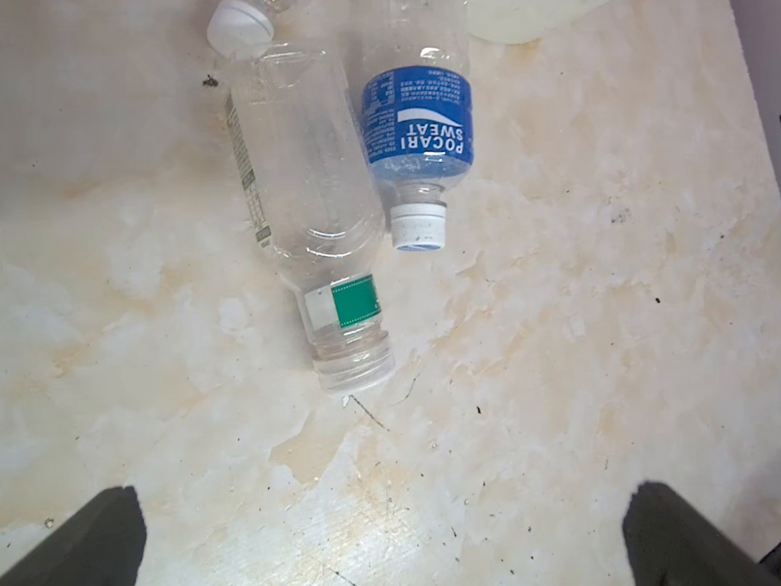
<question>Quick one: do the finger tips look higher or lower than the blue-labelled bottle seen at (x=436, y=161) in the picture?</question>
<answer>In the picture, the finger tips appear lower than the blue-labelled bottle seen at (x=436, y=161).</answer>
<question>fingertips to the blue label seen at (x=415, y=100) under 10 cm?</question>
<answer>No.</answer>
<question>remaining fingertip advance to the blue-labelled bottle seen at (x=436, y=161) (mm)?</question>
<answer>It's 199 mm.</answer>
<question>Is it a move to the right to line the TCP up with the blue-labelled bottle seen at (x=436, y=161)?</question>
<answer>Yes.</answer>
